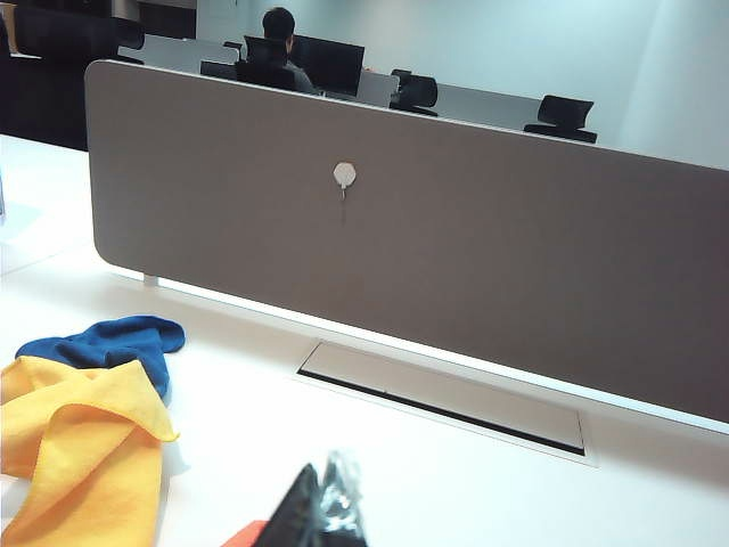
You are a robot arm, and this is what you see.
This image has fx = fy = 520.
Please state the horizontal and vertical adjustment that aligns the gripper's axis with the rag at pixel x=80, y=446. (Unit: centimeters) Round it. To line the gripper up with the rag at pixel x=80, y=446 in its own frame, it should move 23 centimeters to the left and 26 centimeters down.
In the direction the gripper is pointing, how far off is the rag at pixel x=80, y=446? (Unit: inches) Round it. I'd say 8 inches.
